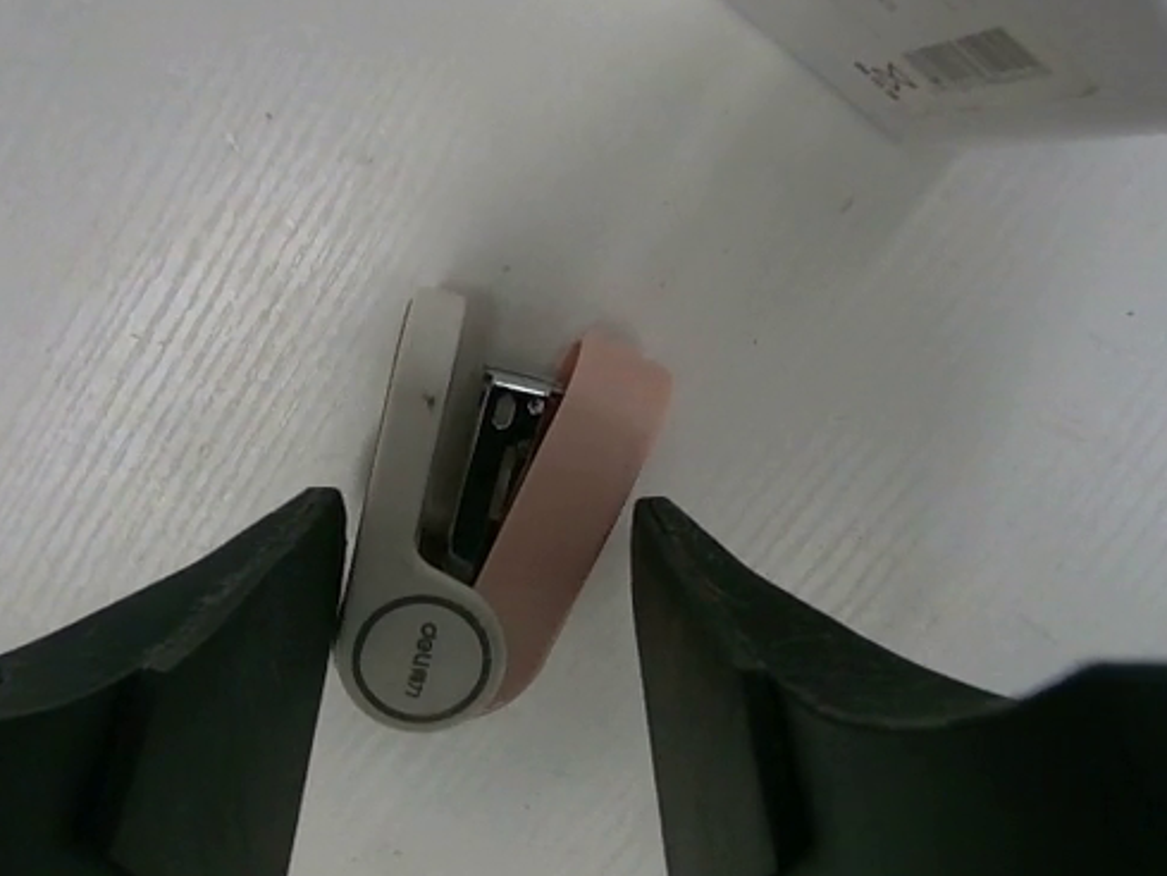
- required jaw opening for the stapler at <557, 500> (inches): 1.4
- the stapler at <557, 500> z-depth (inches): 5.3
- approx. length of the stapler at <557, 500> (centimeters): 5.3
